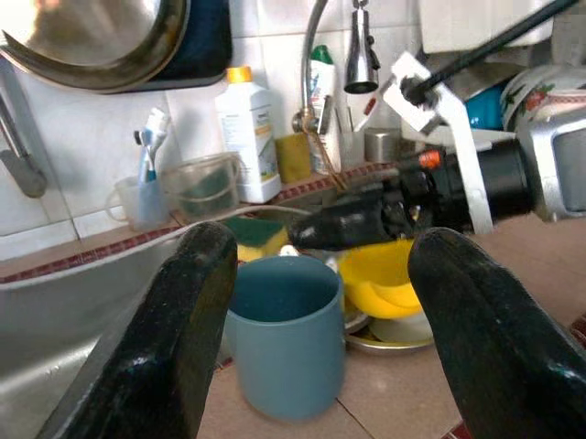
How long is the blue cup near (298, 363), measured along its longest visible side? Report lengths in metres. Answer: 0.112 meters end to end.
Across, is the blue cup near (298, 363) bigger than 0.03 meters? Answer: yep
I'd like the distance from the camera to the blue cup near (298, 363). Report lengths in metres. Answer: Roughly 0.225 meters from the viewpoint.
